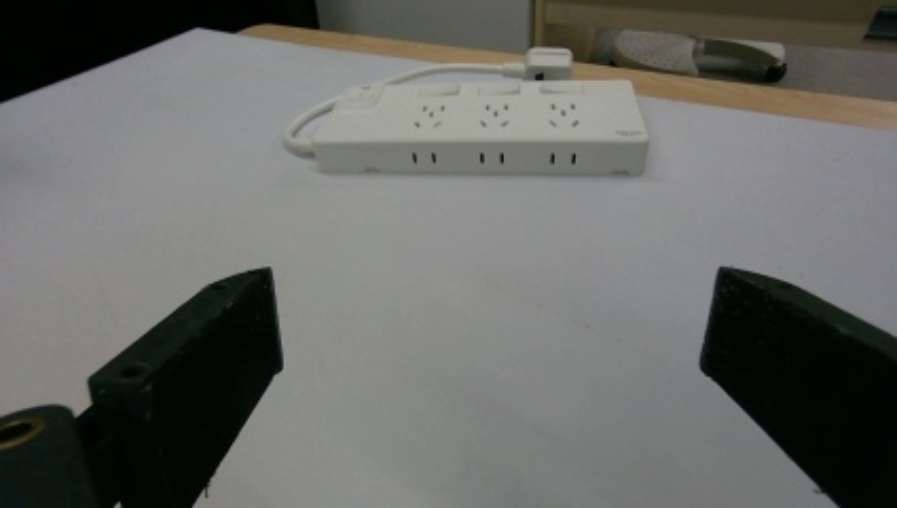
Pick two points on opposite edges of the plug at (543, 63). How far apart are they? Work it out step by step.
Physical size ≈ 3.5 cm
Edge pixels: (525, 63), (572, 63)
Size in pixels = 572 − 525 = 47 px
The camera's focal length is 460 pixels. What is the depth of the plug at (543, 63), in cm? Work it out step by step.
Depth = focal length × physical size / size in pixels = 460 × 3.5 / 47 = 34.3 cm
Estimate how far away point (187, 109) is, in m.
0.427
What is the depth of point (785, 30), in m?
1.149
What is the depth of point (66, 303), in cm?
24.5
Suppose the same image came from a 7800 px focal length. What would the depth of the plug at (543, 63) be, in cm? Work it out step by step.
Depth = focal length × physical size / size in pixels = 7800 × 3.5 / 47 = 580.9 cm
